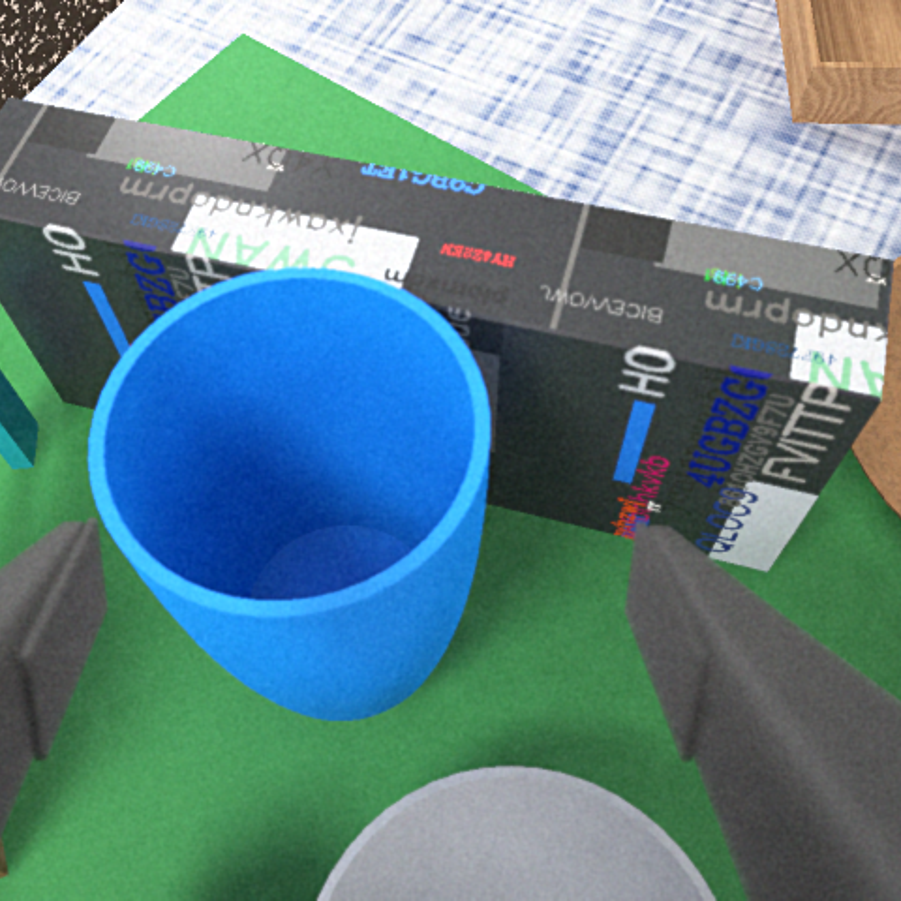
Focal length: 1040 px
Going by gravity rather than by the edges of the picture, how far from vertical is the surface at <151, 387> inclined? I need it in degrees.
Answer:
0
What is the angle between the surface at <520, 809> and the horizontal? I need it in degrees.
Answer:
59
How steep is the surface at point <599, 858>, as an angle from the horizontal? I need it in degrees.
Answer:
59
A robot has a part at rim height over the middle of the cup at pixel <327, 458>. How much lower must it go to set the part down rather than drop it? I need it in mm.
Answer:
111
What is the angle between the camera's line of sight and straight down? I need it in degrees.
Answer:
29
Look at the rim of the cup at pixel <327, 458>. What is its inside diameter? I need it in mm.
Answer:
76
